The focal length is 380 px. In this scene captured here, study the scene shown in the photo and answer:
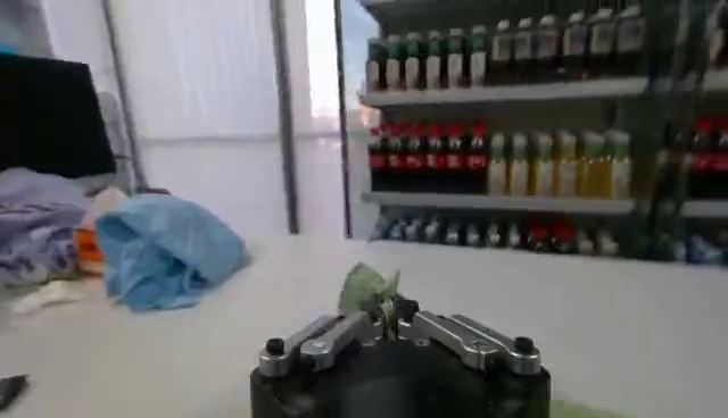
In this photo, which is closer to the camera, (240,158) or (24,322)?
(24,322)

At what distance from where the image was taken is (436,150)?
4.332 feet

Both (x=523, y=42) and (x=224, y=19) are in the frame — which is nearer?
(x=523, y=42)

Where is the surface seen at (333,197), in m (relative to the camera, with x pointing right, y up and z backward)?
(-0.182, 0.098, -2.186)

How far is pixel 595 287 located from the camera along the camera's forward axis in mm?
483

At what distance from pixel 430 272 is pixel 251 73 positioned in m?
1.981

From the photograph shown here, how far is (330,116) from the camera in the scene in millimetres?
2076

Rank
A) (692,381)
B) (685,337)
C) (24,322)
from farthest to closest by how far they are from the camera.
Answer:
(24,322) > (685,337) > (692,381)

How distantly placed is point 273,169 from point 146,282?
72.80 inches

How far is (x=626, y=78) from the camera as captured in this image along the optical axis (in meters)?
1.138

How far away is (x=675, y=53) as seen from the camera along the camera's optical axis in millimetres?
983

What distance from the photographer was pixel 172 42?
7.446 ft

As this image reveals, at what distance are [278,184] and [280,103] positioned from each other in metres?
0.474

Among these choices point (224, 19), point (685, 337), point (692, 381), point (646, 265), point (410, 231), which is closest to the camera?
point (692, 381)

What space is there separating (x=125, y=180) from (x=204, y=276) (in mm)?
2535

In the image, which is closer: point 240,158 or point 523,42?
point 523,42

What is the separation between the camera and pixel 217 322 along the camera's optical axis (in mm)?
433

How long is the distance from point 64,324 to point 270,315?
0.242 m

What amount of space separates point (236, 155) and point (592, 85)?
6.284ft

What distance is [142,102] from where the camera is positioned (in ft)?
8.077

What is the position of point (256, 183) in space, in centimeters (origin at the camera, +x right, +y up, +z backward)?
(-67.5, 18.9, -233.4)

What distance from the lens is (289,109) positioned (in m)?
2.149

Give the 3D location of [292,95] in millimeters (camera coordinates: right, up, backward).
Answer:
(-409, 669, -2126)
